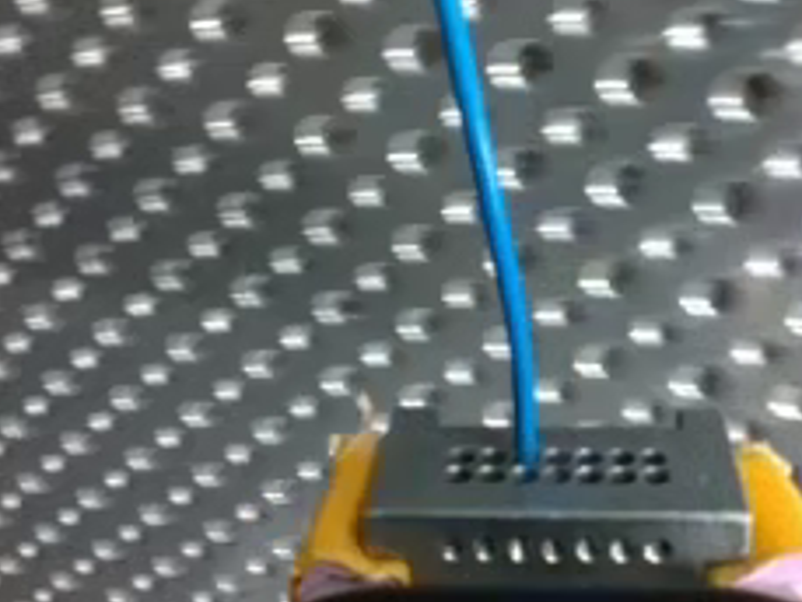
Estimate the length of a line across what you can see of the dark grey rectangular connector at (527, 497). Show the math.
True span: about 4.0 cm
Edges: (372, 497), (744, 497)
Span in the image = 744 - 372 = 372 px
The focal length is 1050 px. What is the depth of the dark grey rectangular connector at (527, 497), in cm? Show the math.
Distance from the camera = focal length * true span / span in the image = 1050 * 4.0 / 372 = 11.3 cm
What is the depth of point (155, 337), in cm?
25.1
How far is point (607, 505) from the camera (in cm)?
11.2
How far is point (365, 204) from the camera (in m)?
0.213
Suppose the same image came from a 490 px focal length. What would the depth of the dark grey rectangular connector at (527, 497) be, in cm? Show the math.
Distance from the camera = focal length * true span / span in the image = 490 * 4.0 / 372 = 5.3 cm
